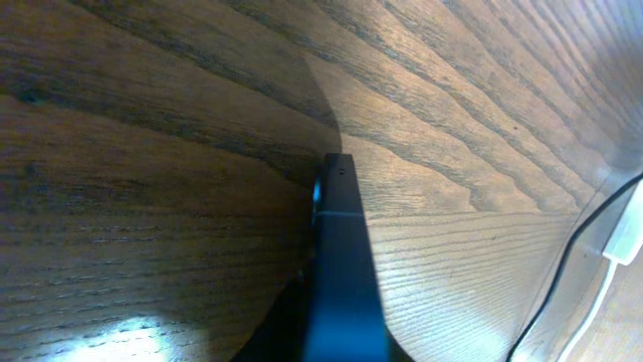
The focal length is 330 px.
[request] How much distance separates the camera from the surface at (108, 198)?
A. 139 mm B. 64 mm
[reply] B. 64 mm
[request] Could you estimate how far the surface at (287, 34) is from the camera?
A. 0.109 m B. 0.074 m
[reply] B. 0.074 m
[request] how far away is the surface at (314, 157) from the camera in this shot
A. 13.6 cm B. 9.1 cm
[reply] B. 9.1 cm
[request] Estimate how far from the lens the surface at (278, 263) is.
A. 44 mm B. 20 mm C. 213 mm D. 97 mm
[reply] D. 97 mm
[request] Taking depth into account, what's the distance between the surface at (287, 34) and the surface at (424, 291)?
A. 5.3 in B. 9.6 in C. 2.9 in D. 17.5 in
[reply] A. 5.3 in
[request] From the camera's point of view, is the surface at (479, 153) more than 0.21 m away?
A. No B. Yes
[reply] A. No
